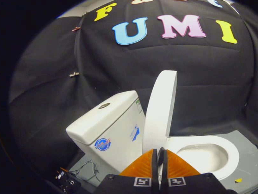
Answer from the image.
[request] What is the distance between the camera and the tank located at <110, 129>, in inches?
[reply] 12.9 inches
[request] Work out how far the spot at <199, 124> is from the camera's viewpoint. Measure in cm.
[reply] 80.6 centimeters
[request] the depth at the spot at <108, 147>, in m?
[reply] 0.305 meters
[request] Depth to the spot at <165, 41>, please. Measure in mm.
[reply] 648 millimeters
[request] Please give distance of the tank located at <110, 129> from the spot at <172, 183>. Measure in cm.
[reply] 29.9 centimeters
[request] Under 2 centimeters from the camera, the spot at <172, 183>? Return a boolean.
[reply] false
